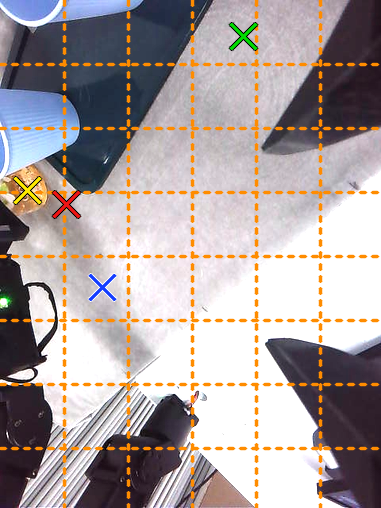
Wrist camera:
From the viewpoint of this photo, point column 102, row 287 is 50.9cm away.
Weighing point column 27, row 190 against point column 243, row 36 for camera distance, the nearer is point column 243, row 36.
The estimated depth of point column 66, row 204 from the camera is 46.6cm.
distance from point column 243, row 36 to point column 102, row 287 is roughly 35.7cm
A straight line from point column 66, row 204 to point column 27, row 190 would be 4.9cm long.
